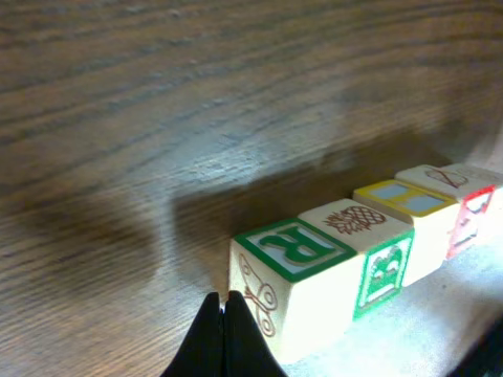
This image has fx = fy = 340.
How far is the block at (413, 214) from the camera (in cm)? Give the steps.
Actual size: about 4.0 cm
Opposite edges: (394, 180), (442, 264)
Size in pixels = sqrt((442 - 394)^2 + (264 - 180)^2) = 97 px
Depth = focal length * actual size / size in pixels = 340 * 4.0 / 97 = 14.0 cm
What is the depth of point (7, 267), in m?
0.079
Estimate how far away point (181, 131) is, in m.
0.092
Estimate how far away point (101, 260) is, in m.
0.091
